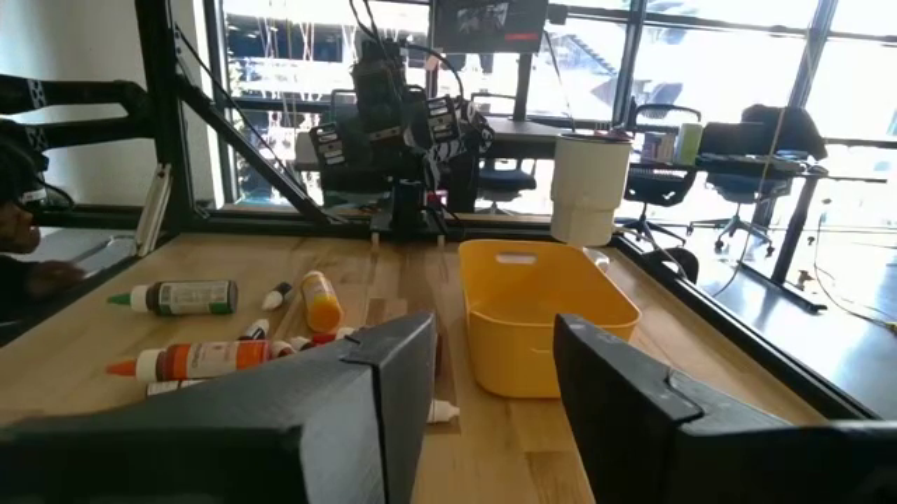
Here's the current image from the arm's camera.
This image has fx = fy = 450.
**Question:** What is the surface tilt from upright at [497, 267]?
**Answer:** about 9°

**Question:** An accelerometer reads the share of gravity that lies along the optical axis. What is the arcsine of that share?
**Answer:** about 21°

